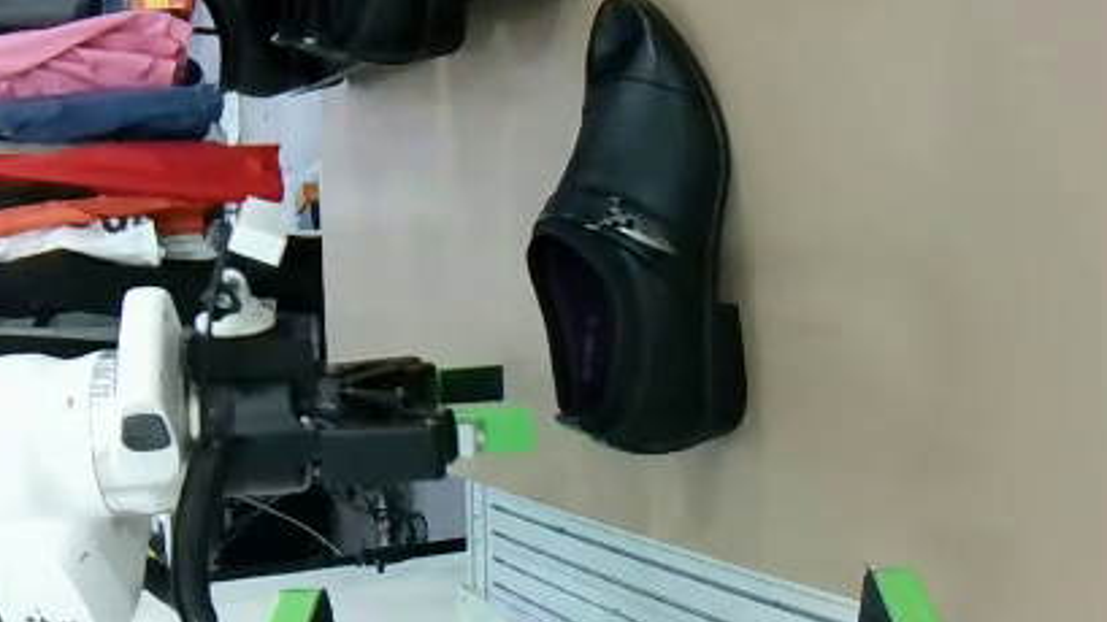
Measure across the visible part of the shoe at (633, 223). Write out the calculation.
True span ≈ 10.3 cm
Opposite edges: (534, 230), (720, 217)
Span in pixels = √((720 - 534)² + (230 - 217)²) = 186 px
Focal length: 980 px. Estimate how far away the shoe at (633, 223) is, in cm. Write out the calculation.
Depth = focal length × true span / span in pixels = 980 × 10.3 / 186 = 54.3 cm
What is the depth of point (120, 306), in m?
1.949
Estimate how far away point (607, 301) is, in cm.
53.1
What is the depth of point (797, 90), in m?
0.498
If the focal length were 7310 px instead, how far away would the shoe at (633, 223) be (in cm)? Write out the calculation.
Depth = focal length × true span / span in pixels = 7310 × 10.3 / 186 = 404.8 cm
